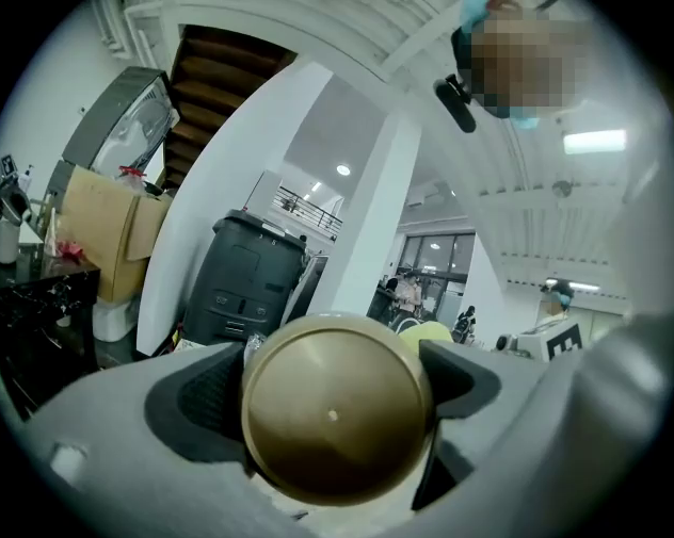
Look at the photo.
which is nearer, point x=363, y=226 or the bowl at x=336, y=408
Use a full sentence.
Between point x=363, y=226 and the bowl at x=336, y=408, the one closer to the camera is the bowl at x=336, y=408.
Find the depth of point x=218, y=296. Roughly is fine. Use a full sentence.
The estimated depth of point x=218, y=296 from the camera is 74 centimetres.
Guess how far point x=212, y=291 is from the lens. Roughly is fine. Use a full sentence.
The estimated depth of point x=212, y=291 from the camera is 72 centimetres.
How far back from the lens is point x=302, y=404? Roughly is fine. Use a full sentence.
The camera is separated from point x=302, y=404 by 7 centimetres.
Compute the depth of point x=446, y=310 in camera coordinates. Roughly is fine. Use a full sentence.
Point x=446, y=310 sits 465 centimetres from the camera.
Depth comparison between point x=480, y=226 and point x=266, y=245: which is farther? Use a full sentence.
Checking point x=480, y=226 against point x=266, y=245, the farther from the camera turns out to be point x=480, y=226.
